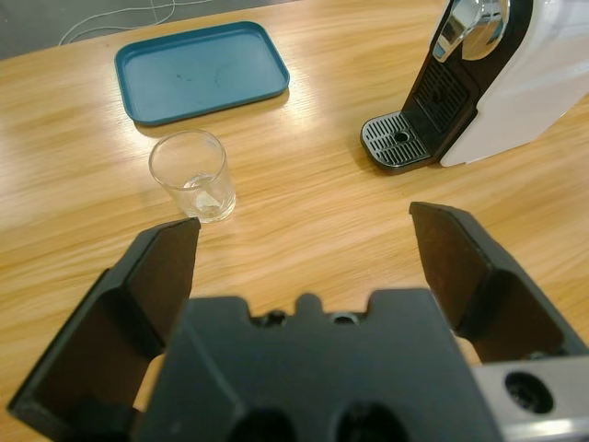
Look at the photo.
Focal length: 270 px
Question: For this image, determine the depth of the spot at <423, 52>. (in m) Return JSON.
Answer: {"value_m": 0.476}

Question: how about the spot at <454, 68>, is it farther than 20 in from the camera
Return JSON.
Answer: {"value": false}

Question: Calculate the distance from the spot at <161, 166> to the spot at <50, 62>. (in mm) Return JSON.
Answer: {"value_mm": 338}

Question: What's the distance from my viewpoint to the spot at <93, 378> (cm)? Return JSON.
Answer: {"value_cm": 6.5}

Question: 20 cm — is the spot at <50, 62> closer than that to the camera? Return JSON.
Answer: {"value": false}

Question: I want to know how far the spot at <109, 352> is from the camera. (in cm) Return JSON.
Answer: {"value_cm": 7.1}

